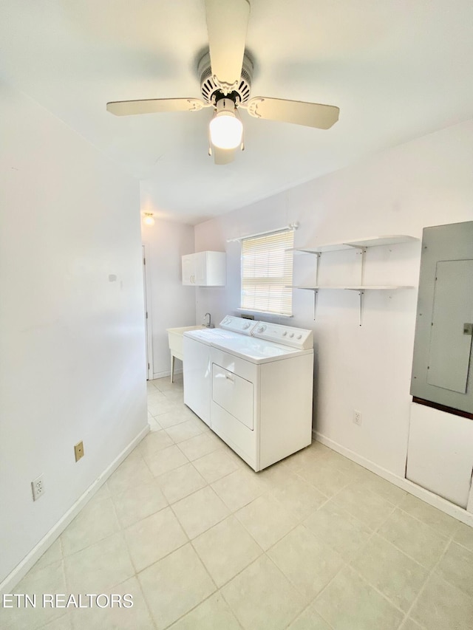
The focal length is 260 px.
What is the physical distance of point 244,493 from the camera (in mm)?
1787

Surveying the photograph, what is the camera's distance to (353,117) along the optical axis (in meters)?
1.42

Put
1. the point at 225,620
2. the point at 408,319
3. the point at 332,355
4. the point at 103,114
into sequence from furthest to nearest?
the point at 332,355 → the point at 408,319 → the point at 103,114 → the point at 225,620

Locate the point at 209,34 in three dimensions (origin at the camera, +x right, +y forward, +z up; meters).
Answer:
(-0.08, 0.75, 0.83)

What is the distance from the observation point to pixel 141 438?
238 cm

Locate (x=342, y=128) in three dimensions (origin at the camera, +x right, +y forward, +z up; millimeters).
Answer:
(635, 1527, 1115)

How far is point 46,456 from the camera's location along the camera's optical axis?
1.41 meters

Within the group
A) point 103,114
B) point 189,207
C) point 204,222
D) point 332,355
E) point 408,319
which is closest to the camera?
point 103,114

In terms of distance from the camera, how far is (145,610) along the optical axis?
1138mm

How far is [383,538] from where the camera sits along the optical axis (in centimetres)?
148

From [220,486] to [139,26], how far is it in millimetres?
2474

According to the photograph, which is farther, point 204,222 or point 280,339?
point 204,222

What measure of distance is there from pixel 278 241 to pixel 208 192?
0.88 metres

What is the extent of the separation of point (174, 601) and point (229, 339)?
1.76m

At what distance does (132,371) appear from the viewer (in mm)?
2246

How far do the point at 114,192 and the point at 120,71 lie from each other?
96 cm

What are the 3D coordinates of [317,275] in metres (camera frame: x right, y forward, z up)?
(0.73, 2.32, 0.36)

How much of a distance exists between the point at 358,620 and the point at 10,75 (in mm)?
2849

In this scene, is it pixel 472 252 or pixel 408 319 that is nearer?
pixel 472 252

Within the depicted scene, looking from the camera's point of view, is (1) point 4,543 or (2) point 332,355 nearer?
(1) point 4,543

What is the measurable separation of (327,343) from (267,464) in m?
1.12

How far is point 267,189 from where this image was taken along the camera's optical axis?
8.30 ft

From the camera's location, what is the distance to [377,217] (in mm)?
1886
